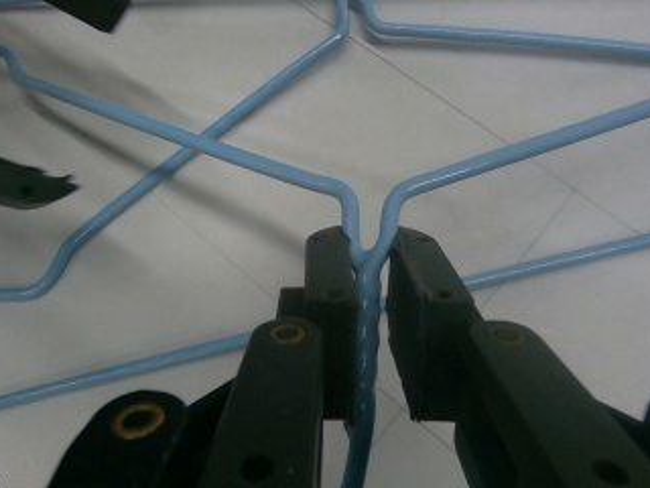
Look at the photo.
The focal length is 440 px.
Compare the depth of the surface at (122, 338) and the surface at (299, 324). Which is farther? The surface at (122, 338).
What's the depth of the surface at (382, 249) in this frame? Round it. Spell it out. Four inches.
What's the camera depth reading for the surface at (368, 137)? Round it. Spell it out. Six inches.
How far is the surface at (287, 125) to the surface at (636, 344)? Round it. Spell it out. Five inches.
